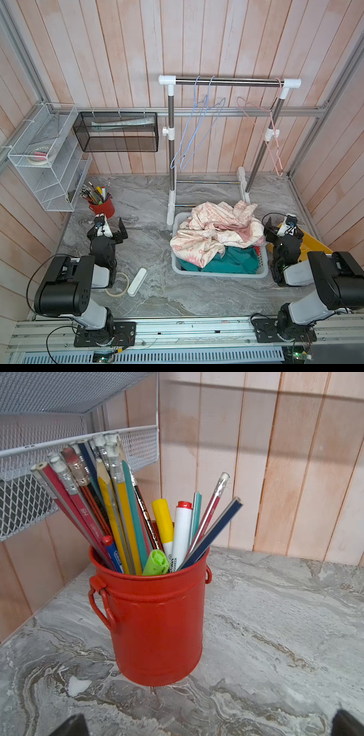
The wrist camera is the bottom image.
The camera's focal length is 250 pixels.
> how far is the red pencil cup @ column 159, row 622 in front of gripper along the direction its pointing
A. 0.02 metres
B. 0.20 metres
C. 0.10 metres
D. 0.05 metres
C. 0.10 metres
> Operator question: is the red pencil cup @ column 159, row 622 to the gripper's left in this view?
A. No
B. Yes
B. Yes
